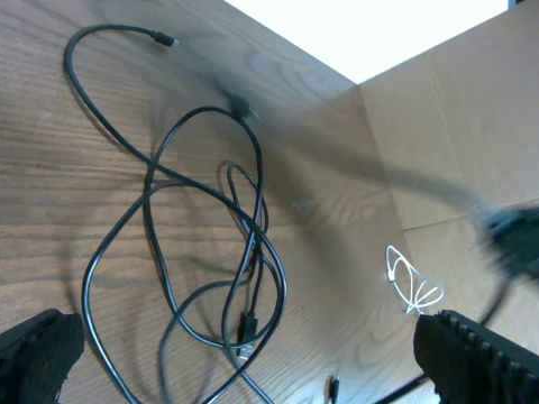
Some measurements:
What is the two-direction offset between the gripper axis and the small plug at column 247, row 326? Go 0.4 cm to the left and 19.4 cm down.
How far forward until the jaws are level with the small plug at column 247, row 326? 19.8 cm or so.
